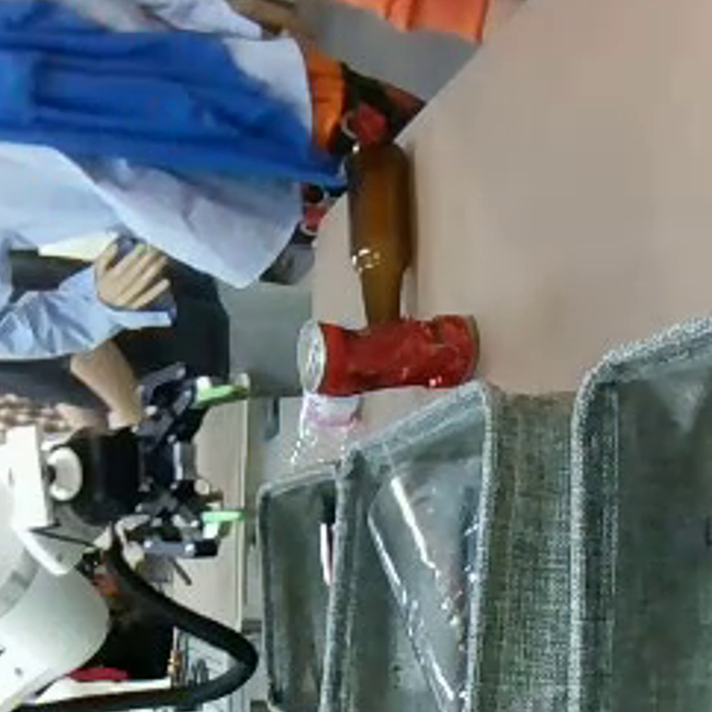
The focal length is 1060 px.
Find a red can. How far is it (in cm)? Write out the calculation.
Position in the image: (419, 348)
Edge pixels: (300, 360), (474, 352)
Apparent size = sqrt((474 - 300)**2 + (360 - 352)**2) = 174 px
True size ~ 12.5 cm
Distance = focal length * true size / apparent size = 1060 * 12.5 / 174 = 76.1 cm
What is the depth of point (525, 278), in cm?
68.7
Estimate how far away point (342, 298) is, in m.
1.125
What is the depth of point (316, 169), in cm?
124.3
